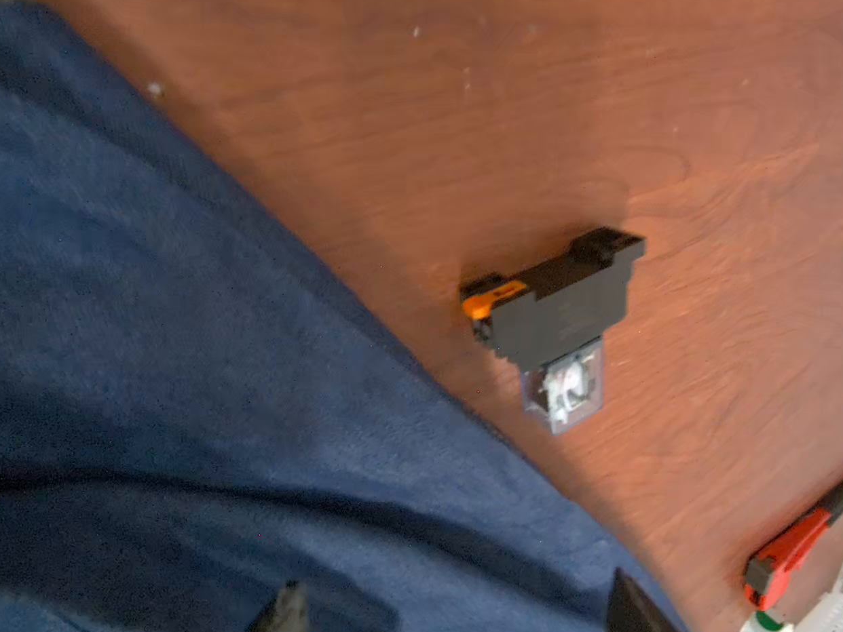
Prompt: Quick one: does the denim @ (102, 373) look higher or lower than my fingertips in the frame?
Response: The denim @ (102, 373) is higher in the frame.

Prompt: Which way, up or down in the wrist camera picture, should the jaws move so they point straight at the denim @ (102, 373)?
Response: In image space, the end effector points at the denim @ (102, 373) after moving up.

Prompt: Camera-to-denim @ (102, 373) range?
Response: The camera is separated from the denim @ (102, 373) by 0.109 meters.

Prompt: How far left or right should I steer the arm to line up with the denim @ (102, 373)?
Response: The side offset from the fingertips to the denim @ (102, 373) works out to 0.084 meters to the left.

